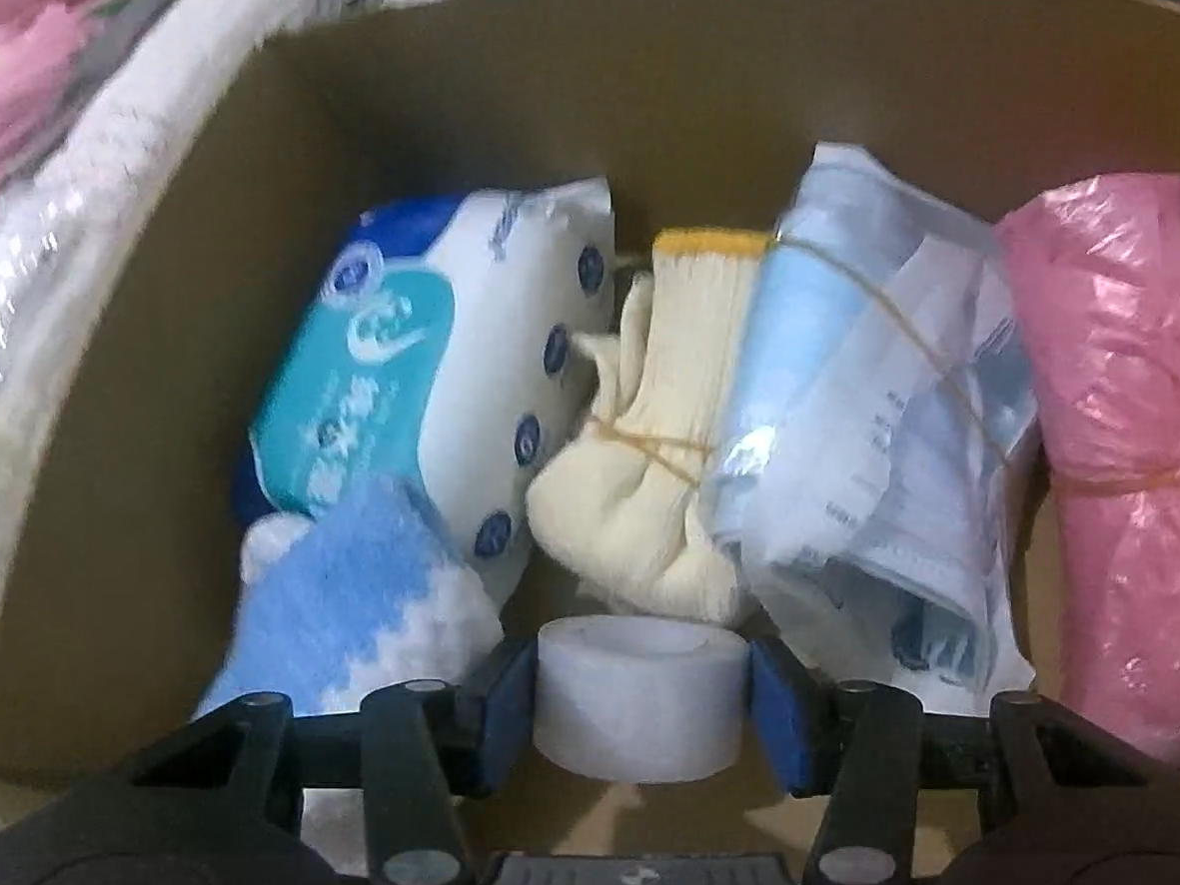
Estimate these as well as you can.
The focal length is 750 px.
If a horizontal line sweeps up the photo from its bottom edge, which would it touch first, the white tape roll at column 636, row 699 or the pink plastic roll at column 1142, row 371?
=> the white tape roll
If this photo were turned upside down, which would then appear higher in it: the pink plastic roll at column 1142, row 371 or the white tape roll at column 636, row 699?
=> the white tape roll
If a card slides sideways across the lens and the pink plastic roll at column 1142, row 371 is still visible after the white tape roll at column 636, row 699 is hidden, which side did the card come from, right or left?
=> left
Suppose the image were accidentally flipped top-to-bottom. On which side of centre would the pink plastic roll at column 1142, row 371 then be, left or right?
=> right
